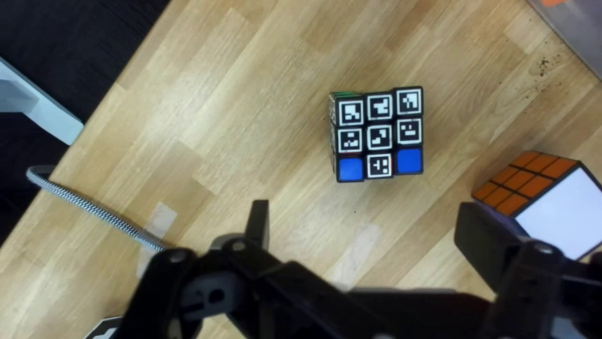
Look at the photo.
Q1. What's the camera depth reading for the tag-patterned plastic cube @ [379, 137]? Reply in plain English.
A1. I'd estimate 21.8 centimetres.

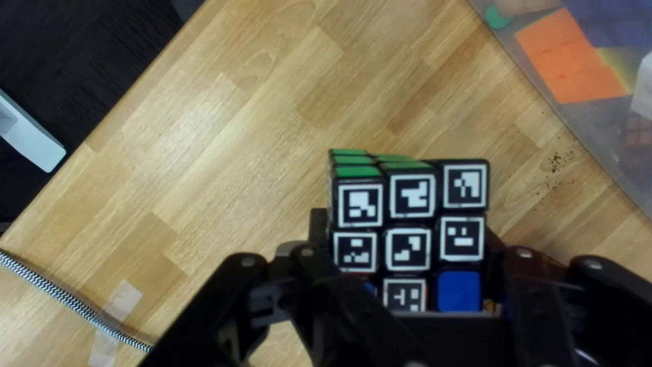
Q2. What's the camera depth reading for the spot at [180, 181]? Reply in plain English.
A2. I'd estimate 26.2 centimetres.

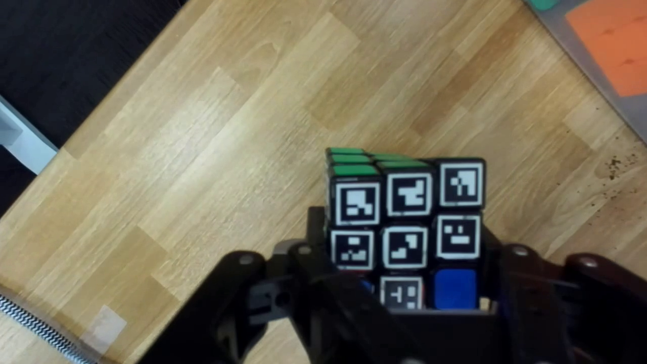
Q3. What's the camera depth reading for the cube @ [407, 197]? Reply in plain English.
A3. I'd estimate 13.2 centimetres.

